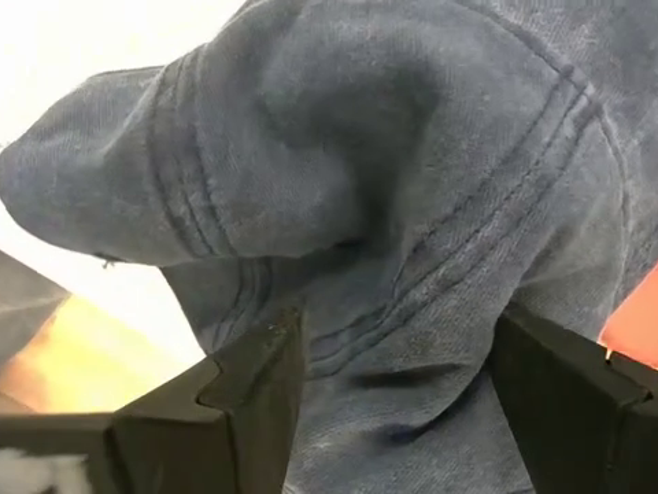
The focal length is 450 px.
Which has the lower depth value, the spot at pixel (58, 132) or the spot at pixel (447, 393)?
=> Should be the spot at pixel (447, 393).
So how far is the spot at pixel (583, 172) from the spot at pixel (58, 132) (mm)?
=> Approximately 144 mm.
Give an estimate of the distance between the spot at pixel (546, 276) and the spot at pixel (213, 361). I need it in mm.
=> It's about 78 mm.
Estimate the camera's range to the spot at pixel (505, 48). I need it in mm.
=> The camera is 91 mm from the spot at pixel (505, 48).
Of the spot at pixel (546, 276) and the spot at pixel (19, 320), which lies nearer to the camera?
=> It's the spot at pixel (546, 276).
